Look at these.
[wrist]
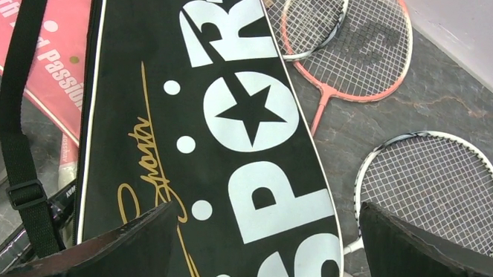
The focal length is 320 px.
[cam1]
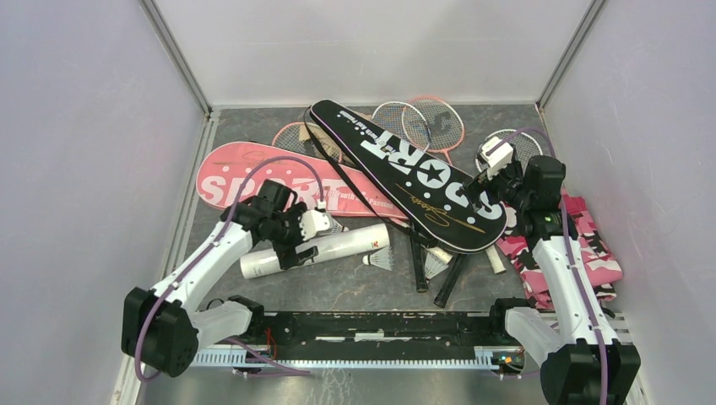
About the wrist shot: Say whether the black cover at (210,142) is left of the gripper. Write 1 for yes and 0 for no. 1
